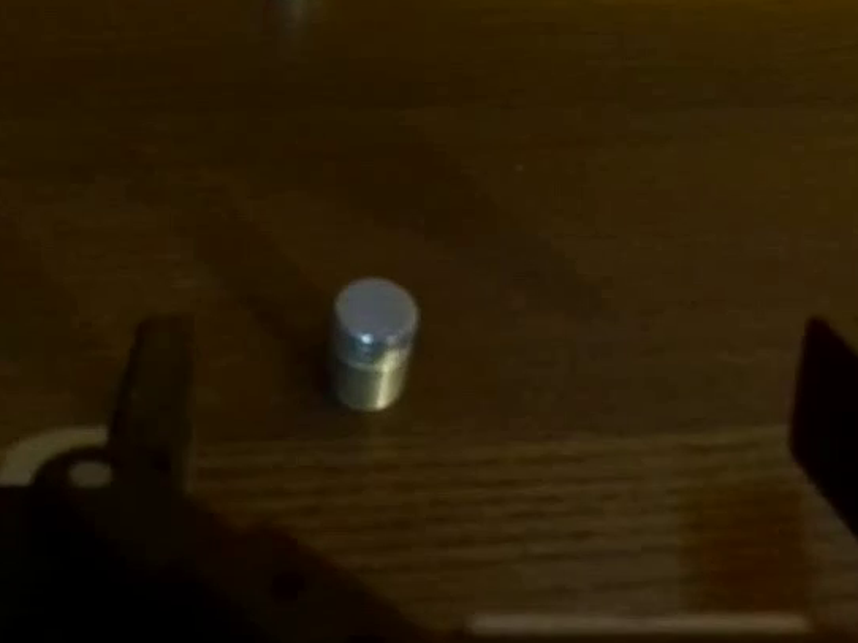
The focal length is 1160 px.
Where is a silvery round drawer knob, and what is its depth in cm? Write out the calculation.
Position in the image: (372, 346)
Opposite edges: (369, 413), (378, 277)
Span in the image = √((378 - 369)² + (413 - 277)²) = 136 px
True span ≈ 2.0 cm
Distance = focal length · true span / span in the image = 1160 · 2.0 / 136 = 17.1 cm
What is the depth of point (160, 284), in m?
0.189
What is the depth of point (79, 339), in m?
0.179
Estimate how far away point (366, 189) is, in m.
0.208
